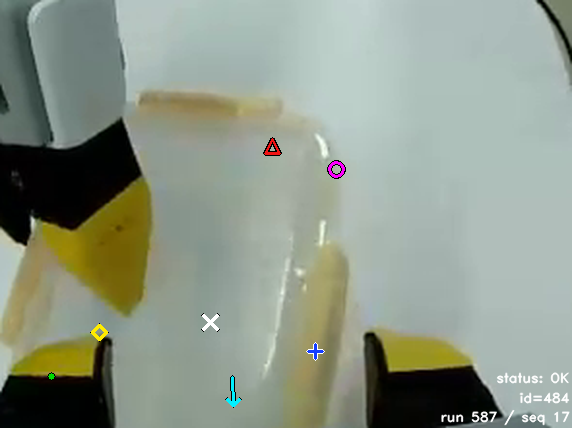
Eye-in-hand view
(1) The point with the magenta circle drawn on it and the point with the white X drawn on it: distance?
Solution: 4.2 in
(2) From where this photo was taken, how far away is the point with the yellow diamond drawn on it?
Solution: 7.9 in
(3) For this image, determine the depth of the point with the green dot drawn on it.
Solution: 3.2 in
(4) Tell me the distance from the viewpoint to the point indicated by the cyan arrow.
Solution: 7.2 in
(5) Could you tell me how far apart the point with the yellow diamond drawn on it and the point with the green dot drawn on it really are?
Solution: 5.0 in
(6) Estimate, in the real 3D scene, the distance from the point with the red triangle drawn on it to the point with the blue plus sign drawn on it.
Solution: 4.6 in
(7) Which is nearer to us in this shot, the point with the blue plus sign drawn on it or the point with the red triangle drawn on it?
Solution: The point with the blue plus sign drawn on it
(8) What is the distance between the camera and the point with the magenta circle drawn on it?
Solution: 9.0 in
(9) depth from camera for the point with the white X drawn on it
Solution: 7.9 in
